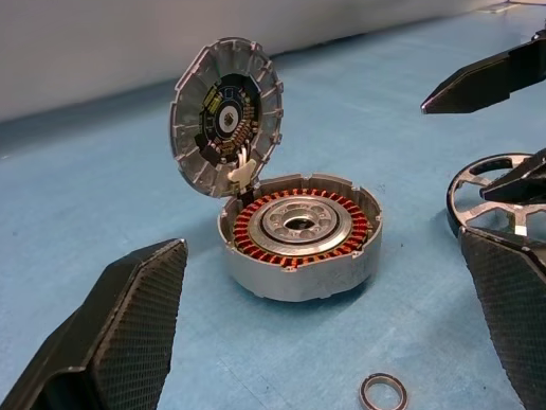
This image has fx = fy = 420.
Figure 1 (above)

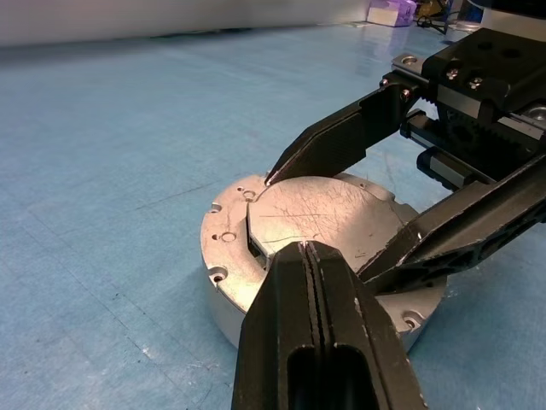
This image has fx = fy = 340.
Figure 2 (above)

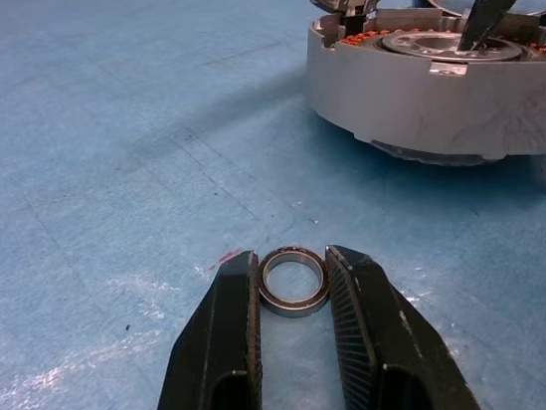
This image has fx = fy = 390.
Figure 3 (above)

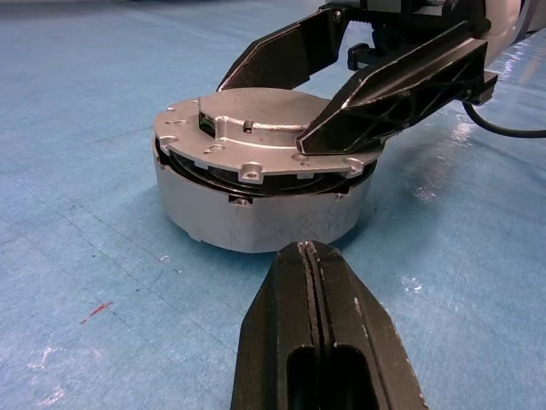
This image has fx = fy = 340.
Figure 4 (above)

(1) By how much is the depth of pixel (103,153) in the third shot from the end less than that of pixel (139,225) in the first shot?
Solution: 2.3 inches.
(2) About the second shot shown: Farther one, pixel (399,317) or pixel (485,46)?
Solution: Pixel (485,46).
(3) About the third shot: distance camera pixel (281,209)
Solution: 5.0 inches.
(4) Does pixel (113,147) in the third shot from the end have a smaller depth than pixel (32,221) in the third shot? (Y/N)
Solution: N.
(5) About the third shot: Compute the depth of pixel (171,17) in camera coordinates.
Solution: 9.6 inches.
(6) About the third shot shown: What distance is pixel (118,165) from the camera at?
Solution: 5.6 inches.
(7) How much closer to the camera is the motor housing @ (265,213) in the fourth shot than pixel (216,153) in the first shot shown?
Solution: 5.1 inches.
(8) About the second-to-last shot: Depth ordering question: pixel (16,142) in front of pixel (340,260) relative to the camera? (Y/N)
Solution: N.
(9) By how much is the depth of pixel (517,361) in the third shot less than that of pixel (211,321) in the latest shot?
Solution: 0.8 inches.
